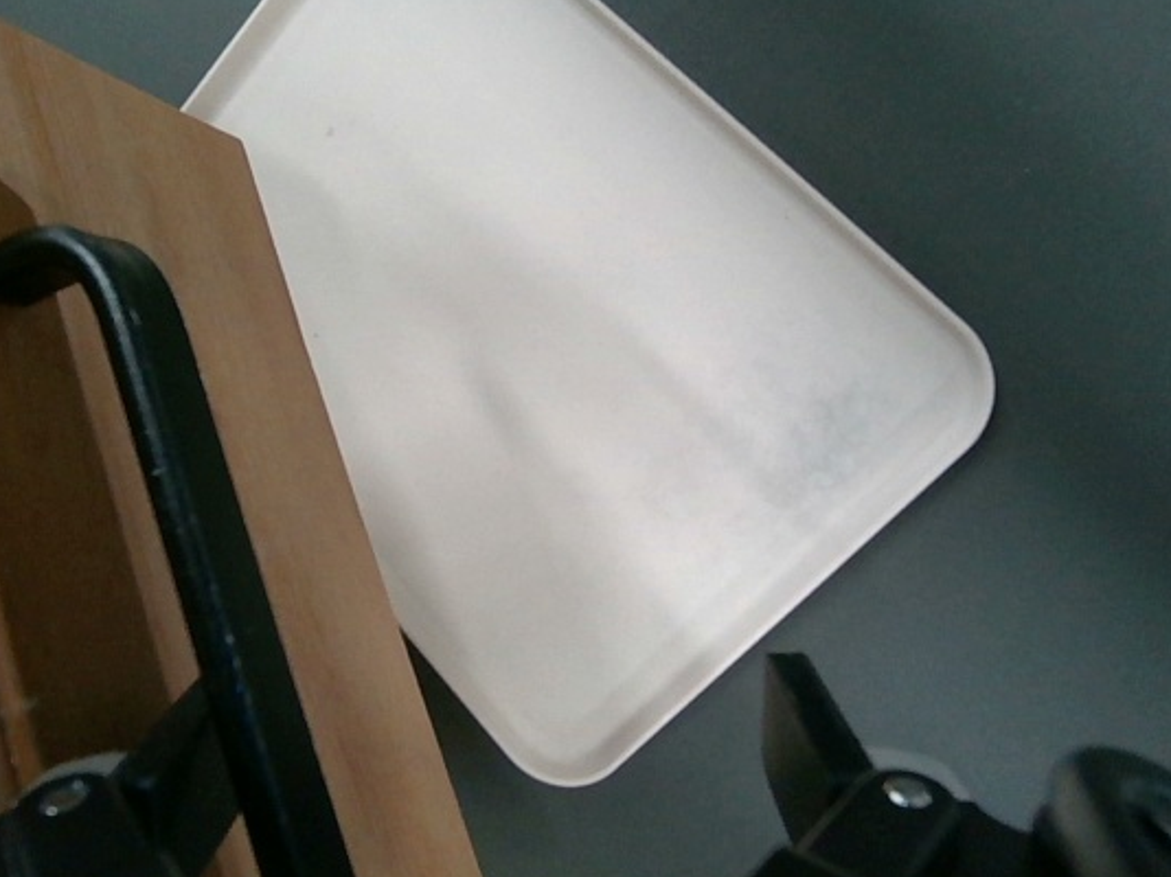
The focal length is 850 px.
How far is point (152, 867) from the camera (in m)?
0.080
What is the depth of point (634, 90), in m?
0.373
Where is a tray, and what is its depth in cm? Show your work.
Position in the image: (632, 382)
Opposite edges: (235, 39), (796, 600)
Size in the image = √((796 - 235)² + (600 - 39)²) = 793 px
True size ≈ 38.2 cm
Distance from the camera = focal length × true size / size in the image = 850 × 38.2 / 793 = 40.9 cm
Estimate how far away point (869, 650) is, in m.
0.345
